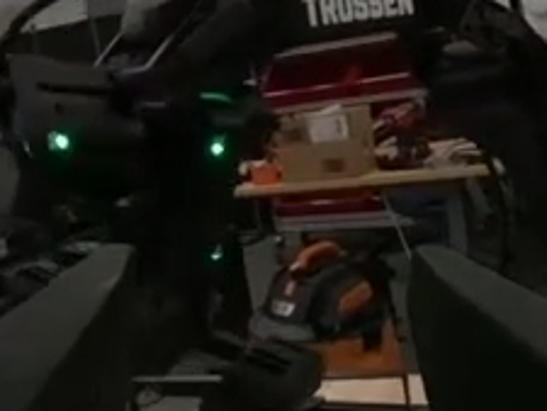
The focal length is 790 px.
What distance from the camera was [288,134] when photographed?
9.545ft

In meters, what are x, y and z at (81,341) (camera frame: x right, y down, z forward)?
(-0.019, 0.013, 0.076)

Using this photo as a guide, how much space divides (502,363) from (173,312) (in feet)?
1.003

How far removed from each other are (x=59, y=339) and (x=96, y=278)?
16 mm

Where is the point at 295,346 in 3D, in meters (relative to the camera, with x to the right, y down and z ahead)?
(0.010, 0.071, 0.408)

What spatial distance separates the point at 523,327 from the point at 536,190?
534mm

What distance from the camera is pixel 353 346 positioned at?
2.334 m

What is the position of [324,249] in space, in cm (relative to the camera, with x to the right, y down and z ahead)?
(15.4, 13.3, 250.5)

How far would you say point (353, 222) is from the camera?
350.8cm

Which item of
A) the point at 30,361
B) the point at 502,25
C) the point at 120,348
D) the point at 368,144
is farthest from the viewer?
the point at 368,144

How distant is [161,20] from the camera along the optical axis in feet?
1.290

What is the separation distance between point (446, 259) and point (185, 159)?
293mm

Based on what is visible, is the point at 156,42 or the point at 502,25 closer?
the point at 156,42

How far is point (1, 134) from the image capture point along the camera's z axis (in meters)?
0.364

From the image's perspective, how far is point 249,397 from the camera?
0.391 meters

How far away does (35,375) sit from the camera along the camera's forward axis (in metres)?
0.068

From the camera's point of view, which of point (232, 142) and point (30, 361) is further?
point (232, 142)

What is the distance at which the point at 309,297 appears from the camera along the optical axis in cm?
234.7

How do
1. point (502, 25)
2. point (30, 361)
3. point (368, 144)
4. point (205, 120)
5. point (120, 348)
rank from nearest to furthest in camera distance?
point (30, 361) < point (120, 348) < point (205, 120) < point (502, 25) < point (368, 144)

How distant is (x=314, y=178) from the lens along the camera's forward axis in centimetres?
288.4

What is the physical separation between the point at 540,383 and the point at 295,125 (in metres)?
2.840

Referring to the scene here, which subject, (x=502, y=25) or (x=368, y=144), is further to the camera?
(x=368, y=144)
